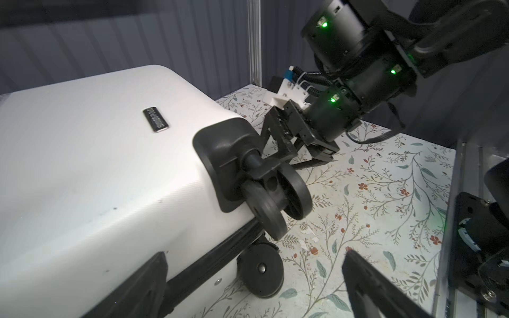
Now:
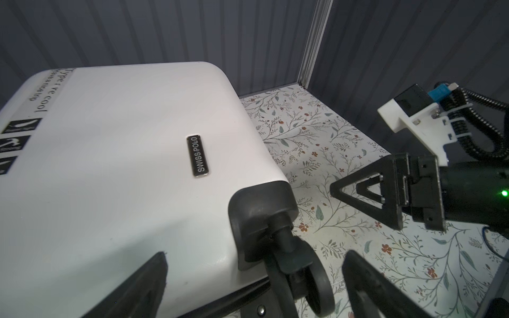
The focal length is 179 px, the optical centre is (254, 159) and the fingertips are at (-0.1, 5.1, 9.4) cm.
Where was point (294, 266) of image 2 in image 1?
[264, 170]
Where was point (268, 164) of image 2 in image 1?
[221, 110]
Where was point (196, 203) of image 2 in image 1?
[160, 148]
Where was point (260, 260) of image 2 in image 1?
[242, 199]
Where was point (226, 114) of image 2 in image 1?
[177, 91]
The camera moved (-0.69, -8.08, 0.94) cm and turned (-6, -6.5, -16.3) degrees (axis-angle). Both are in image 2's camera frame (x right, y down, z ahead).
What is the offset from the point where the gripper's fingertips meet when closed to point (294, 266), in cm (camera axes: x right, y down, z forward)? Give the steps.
Match in image 1: (264, 170)
Lens distortion: small
With the camera's turn undone = (264, 170) rotated by (6, 6.5, 16.3) degrees = (283, 157)
Disparity in y = 157 − 266 = -109 px
Pixels from centre = 157 − 159 = -2 px
Depth = (focal length × move down − pixels from centre × move ahead) / disparity = (179 × (-8.08) − (-2) × 0.94) / (-109) = (-1446.32 − (-1.88)) / (-109) = -1444.44 / (-109) = 13.3 cm
Right of the camera ≈ 2.9 cm
Down from the camera ≈ 7.5 cm
Offset = (right, down, depth) − fingertips = (2.9, 7.5, 13.3) − (-0.1, 5.1, 9.4) = (3.0, 2.4, 3.9) cm
If I closed now, would that point be between the fingertips? no
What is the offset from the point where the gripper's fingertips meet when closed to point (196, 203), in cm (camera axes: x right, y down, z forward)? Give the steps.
Match in image 1: (160, 148)
Lens distortion: small
With the camera's turn undone = (160, 148) rotated by (6, 6.5, 16.3) degrees = (192, 108)
Disparity in y = 108 − 203 = -95 px
Pixels from centre = 108 − 159 = -51 px
Depth = (focal length × move down − pixels from centre × move ahead) / disparity = (179 × (-8.08) − (-51) × 0.94) / (-95) = (-1446.32 − (-47.94)) / (-95) = -1398.38 / (-95) = 14.7 cm
Right of the camera ≈ -4.8 cm
Down from the camera ≈ 3.4 cm
Offset = (right, down, depth) − fingertips = (-4.8, 3.4, 14.7) − (-0.1, 5.1, 9.4) = (-4.7, -1.7, 5.3) cm
If I closed now, would that point be between the fingertips? no
